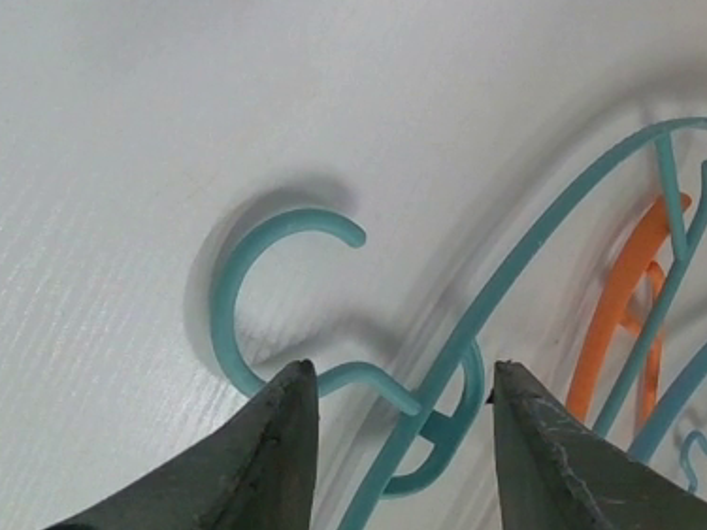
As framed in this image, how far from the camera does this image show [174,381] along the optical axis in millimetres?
226

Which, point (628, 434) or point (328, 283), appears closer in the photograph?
point (328, 283)

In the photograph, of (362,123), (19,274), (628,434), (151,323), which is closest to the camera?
(19,274)

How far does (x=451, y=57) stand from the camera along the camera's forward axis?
10.39 inches

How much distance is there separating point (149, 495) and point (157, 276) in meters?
0.132

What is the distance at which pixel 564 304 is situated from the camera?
335 millimetres

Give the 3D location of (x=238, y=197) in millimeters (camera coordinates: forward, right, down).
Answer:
(225, -31, -19)

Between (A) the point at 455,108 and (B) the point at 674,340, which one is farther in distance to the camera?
(B) the point at 674,340

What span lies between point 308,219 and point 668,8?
0.660ft

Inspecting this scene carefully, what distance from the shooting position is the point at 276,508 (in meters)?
0.099

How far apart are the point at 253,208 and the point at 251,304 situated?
0.092ft

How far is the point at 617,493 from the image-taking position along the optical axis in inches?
3.29

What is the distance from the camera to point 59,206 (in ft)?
0.643

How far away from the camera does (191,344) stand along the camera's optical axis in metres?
0.227

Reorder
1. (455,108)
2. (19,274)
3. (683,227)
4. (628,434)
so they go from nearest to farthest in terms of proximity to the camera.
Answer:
(19,274) → (455,108) → (683,227) → (628,434)

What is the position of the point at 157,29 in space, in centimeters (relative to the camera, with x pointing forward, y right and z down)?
(20.1, -4.7, -5.7)

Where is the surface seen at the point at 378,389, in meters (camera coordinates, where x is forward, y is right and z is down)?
(0.269, 0.009, 0.041)

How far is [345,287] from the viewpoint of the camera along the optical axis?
257 mm

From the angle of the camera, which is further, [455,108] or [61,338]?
[455,108]

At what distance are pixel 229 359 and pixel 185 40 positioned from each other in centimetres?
8.6

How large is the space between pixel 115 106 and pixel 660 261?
27.1 centimetres

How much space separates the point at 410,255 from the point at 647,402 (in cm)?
19.3

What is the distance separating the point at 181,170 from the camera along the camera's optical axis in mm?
213
